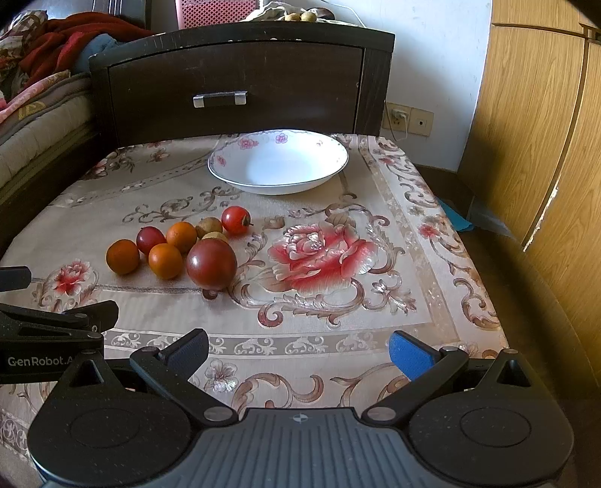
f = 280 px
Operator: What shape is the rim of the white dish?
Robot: The rim of the white dish is round.
Operator: Work out how far the empty white bowl at (278, 161) is from the camera's viewpoint. I need it in centimeters. Round it. Leave out the unit.
Robot: 38
Operator: Tell me how far it is between the empty white bowl at (278, 161) and the drawer at (233, 86). I need it in centimeters. Round it. Leave out the unit.
Robot: 17
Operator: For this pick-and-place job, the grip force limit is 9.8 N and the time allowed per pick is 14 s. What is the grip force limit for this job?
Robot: 9.8 N
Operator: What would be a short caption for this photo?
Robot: Gripper facing fruit on a floral cloth
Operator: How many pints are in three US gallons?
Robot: 24 pints
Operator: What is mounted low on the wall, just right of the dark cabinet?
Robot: An electrical outlet
Operator: Does the dark red round fruit at (211, 264) appear deeper in the image than pixel (446, 210)?
Robot: no
